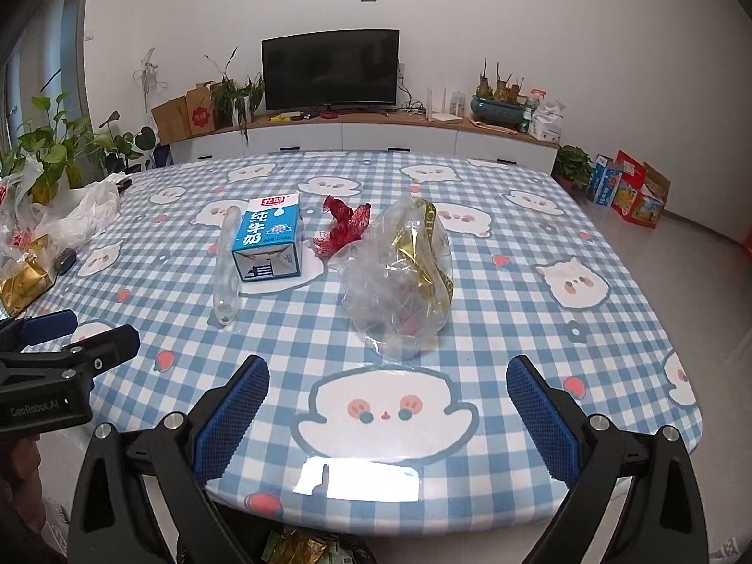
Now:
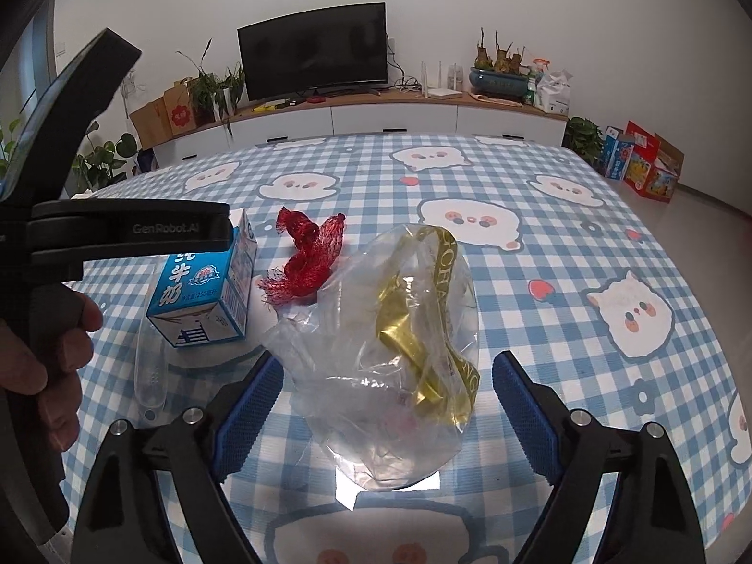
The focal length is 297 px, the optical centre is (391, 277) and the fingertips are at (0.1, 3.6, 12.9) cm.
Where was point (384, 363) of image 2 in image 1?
[399, 262]
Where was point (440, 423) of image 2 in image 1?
[431, 303]
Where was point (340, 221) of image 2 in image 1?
[367, 208]
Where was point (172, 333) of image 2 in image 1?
[245, 268]
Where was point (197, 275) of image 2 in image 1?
[272, 228]
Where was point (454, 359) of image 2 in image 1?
[438, 271]
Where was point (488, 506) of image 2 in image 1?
[462, 375]
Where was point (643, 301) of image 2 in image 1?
[582, 277]
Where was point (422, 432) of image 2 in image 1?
[420, 311]
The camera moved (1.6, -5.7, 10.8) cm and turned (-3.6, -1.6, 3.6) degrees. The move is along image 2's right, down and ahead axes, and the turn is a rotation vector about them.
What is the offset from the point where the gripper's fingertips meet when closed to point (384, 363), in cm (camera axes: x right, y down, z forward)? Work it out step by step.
In image 1: (399, 262)
Lens distortion: small
Corrected for the turn = (399, 262) rotated by (3.6, 1.6, -3.6) degrees = (406, 242)
Parallax in y = 242 − 363 = -121 px
Pixels from centre = 242 − 277 = -35 px
Depth = (focal length × move down − pixels from centre × move ahead) ÷ parallax = (297 × (-5.7) − (-35) × 10.8) ÷ (-121) = (-1692.9 − (-378)) ÷ (-121) = -1314.9 ÷ (-121) = 10.9 cm
Right of the camera = (x − centre x) × depth ÷ focal length = (384 − 391) × 10.9 ÷ 297 = -0.3 cm
Down from the camera = (y − centre y) × depth ÷ focal length = (363 − 277) × 10.9 ÷ 297 = 3.2 cm
Offset = (right, down, depth) − fingertips = (-0.3, 3.2, 10.9) − (0.1, 3.6, 12.9) = (-0.4, -0.4, -2.0) cm
Would closing now pinch that exact spot? yes
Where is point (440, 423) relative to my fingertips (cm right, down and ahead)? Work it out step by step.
In image 1: (431, 303)
Lens distortion: too large to triangulate
Estimated depth ≈ 11.2 cm
Right of the camera ≈ 2.0 cm
Down from the camera ≈ 6.1 cm
Offset = (right, down, depth) − fingertips = (2.0, 6.1, 11.2) − (0.1, 3.6, 12.9) = (1.9, 2.5, -1.7) cm
Would closing now pinch that exact spot? no
